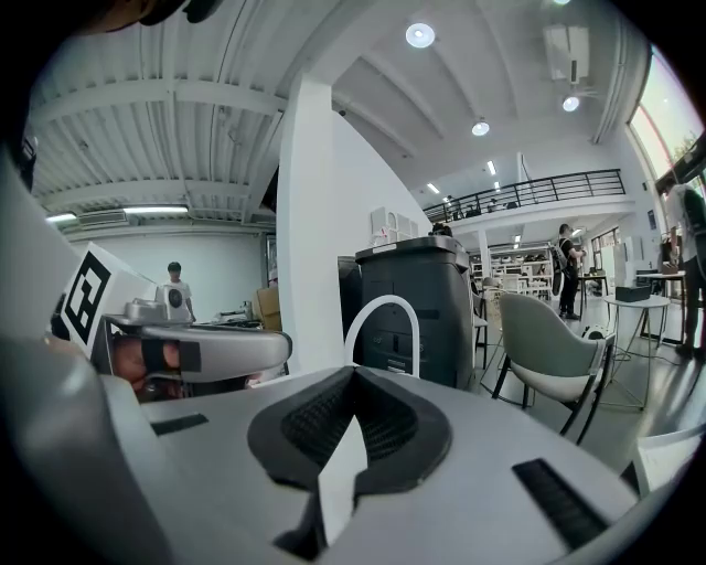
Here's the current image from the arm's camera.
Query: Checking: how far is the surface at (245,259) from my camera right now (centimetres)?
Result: 314.2cm.
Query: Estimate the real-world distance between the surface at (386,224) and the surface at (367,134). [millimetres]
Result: 3753mm.
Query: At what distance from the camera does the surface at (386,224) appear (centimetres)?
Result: 206.6cm.
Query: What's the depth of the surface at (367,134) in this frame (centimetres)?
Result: 369.5cm.
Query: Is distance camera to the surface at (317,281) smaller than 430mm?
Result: Nope.
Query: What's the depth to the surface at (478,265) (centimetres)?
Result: 460.9cm.
